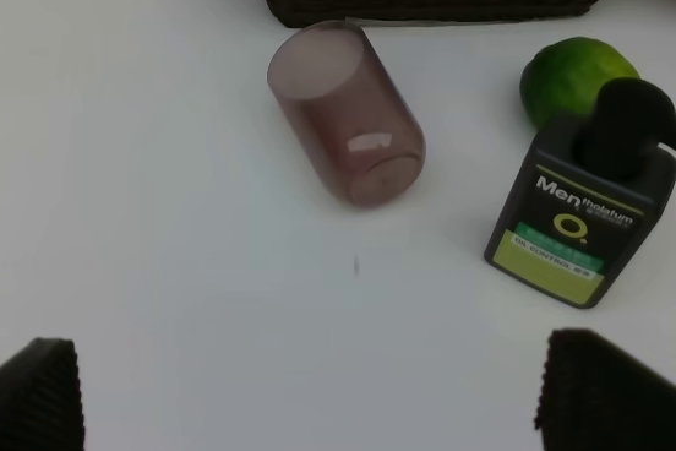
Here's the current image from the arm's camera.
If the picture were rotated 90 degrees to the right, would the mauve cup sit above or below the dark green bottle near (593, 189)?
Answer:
above
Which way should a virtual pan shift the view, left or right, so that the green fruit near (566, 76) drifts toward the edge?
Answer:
left
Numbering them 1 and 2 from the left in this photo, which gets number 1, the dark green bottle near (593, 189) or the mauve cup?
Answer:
the mauve cup
